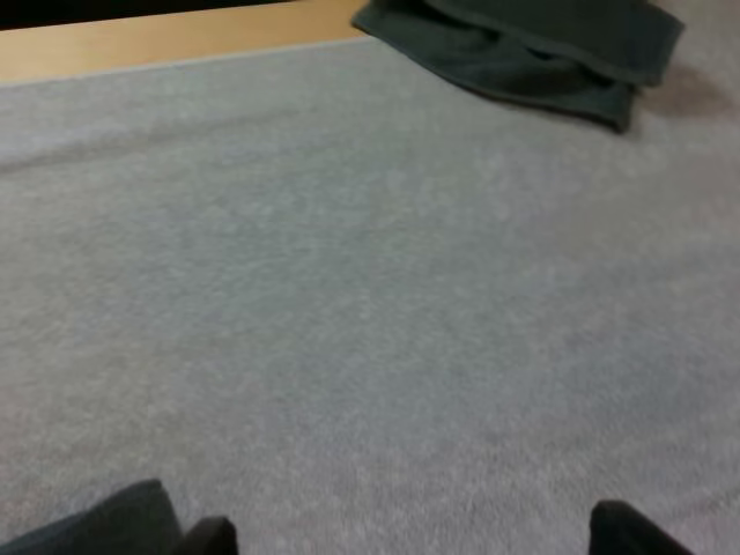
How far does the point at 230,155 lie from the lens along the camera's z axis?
0.411 metres

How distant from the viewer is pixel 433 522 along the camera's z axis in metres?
0.343

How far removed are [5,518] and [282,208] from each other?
8.04 inches

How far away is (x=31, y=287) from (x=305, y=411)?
0.151 metres

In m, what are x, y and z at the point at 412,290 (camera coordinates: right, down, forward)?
(0.016, 0.000, 0.397)

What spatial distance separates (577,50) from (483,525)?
31.5 cm

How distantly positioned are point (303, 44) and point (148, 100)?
0.346ft

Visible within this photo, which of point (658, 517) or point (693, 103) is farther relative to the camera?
point (693, 103)

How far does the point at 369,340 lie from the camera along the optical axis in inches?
14.86

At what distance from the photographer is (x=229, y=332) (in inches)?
14.37

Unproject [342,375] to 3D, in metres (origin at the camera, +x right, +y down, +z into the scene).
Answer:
(-0.022, 0.044, 0.366)

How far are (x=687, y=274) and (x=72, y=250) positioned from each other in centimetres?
35.7

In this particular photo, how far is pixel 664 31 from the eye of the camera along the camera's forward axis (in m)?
0.496

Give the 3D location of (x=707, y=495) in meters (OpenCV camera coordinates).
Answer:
(0.172, 0.109, 0.378)

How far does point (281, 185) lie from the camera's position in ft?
1.341

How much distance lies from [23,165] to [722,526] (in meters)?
0.419

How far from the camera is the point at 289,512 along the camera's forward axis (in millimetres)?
332

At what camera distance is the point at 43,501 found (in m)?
0.315

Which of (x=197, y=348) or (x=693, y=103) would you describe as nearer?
(x=197, y=348)

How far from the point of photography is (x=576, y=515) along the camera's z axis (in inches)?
14.16
